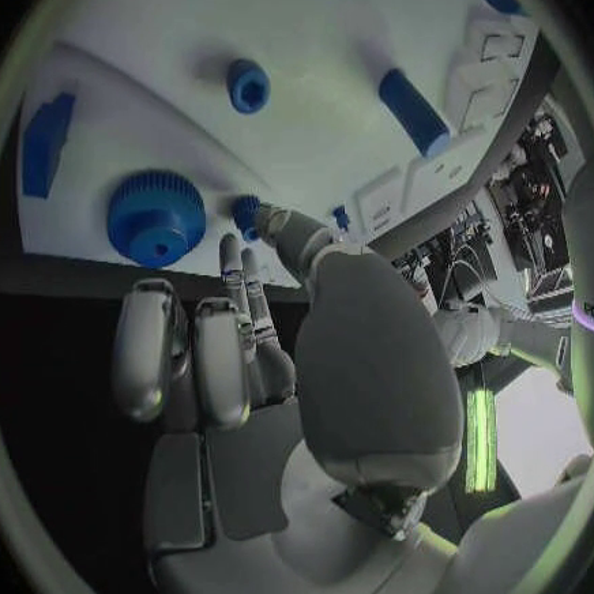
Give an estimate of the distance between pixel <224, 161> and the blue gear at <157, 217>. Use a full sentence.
The Euclidean distance from pixel <224, 161> to the blue gear at <157, 217> measures 4.3 cm.
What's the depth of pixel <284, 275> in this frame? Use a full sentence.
The distance between the camera and pixel <284, 275> comes out to 28.0 cm.
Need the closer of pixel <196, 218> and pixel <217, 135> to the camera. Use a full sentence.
Out of pixel <196, 218> and pixel <217, 135>, closest to the camera is pixel <217, 135>.
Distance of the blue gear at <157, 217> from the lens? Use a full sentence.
The camera sees the blue gear at <157, 217> at a depth of 7.4 cm.
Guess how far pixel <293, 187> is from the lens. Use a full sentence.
In camera coordinates, pixel <293, 187> has a depth of 12.9 cm.
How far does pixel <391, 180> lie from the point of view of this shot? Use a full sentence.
The distance between the lens and pixel <391, 180> is 15.5 cm.
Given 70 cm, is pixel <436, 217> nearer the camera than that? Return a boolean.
True
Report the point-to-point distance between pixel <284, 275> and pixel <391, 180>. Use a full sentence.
The distance of pixel <284, 275> from pixel <391, 180> is about 18.2 cm.
